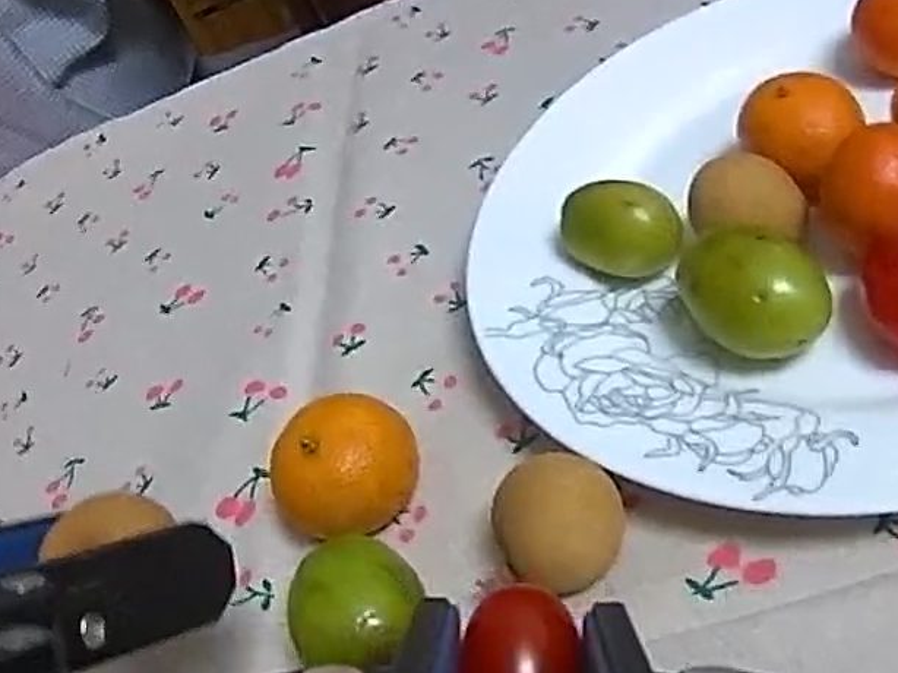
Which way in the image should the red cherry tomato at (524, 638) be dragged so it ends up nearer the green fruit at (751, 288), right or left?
right
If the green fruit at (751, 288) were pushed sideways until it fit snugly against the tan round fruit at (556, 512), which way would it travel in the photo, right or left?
left
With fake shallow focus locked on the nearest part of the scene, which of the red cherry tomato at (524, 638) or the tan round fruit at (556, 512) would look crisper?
the red cherry tomato
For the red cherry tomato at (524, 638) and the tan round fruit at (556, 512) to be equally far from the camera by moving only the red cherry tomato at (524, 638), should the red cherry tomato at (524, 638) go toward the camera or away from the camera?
away from the camera
